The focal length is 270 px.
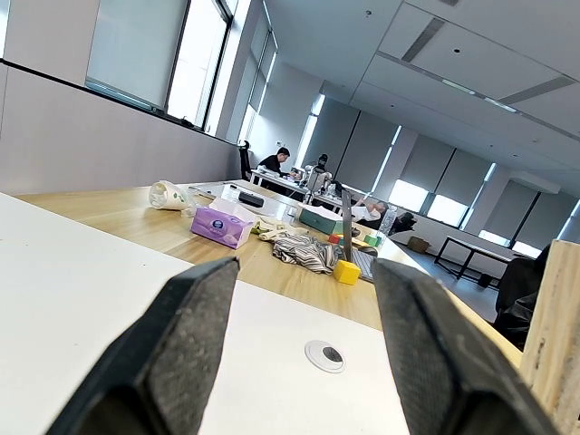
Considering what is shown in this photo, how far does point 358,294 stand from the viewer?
660 mm

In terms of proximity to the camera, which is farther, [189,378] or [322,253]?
[322,253]

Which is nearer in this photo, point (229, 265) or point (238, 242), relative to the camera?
point (229, 265)

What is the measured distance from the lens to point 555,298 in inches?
6.92

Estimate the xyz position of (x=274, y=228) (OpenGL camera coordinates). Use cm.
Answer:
(-7.6, 2.9, -85.3)

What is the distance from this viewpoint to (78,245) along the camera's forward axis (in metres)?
0.397

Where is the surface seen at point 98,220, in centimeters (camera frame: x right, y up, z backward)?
(-38.1, 3.3, -52.3)

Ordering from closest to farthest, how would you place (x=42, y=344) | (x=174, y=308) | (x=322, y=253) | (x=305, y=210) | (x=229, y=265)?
(x=174, y=308) → (x=229, y=265) → (x=42, y=344) → (x=322, y=253) → (x=305, y=210)

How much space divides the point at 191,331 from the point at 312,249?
2.210 ft

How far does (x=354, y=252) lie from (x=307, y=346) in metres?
0.664

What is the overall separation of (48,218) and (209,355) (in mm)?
520

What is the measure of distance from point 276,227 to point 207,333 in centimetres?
80.5

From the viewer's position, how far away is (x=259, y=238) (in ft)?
2.579

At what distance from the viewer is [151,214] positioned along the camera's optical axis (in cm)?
65.7

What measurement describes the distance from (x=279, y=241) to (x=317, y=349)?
0.409 metres

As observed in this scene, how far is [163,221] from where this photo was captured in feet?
2.103

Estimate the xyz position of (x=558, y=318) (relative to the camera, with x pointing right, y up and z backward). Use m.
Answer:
(0.165, -0.051, -0.172)

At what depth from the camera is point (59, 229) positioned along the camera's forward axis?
415 millimetres

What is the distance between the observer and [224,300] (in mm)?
87

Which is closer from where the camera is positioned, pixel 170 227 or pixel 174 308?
pixel 174 308

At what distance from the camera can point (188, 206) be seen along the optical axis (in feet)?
2.462

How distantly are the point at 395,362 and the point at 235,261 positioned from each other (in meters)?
0.061

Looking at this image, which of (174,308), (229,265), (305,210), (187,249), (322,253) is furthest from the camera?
(305,210)
